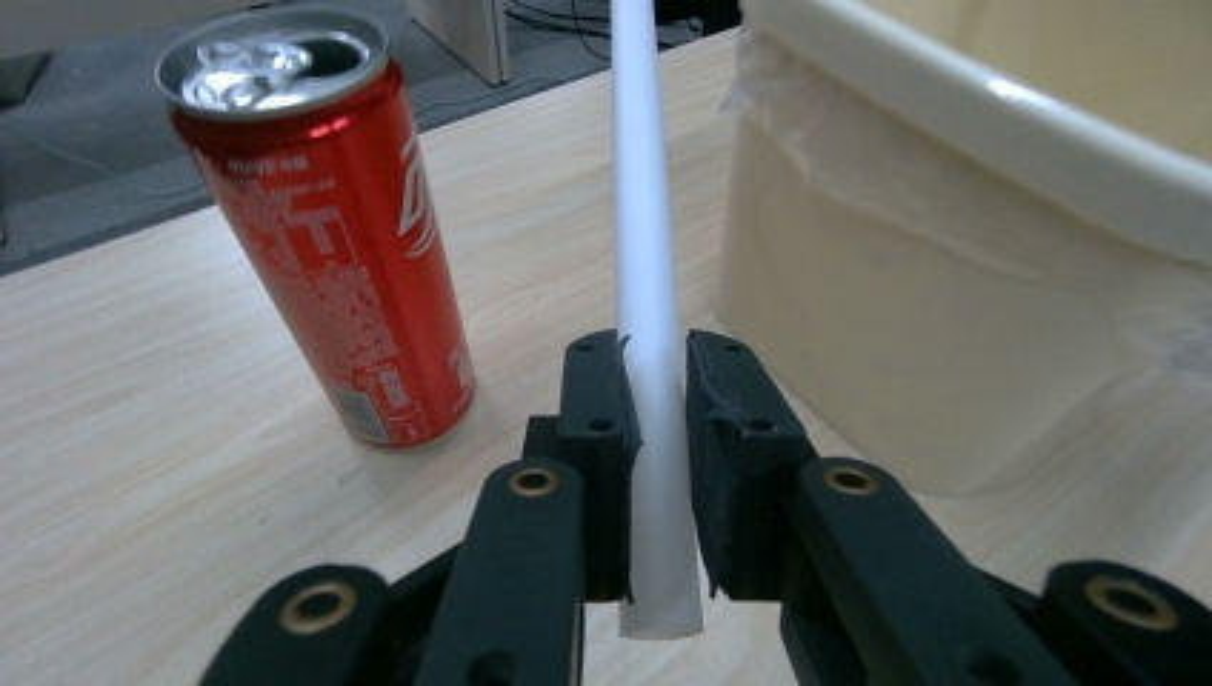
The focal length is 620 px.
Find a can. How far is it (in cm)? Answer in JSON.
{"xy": [278, 78], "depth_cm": 14.6}
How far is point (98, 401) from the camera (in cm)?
25.7
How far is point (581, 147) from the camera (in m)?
0.385
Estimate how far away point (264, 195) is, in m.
0.149
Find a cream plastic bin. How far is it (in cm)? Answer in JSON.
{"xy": [964, 275], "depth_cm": 17.0}
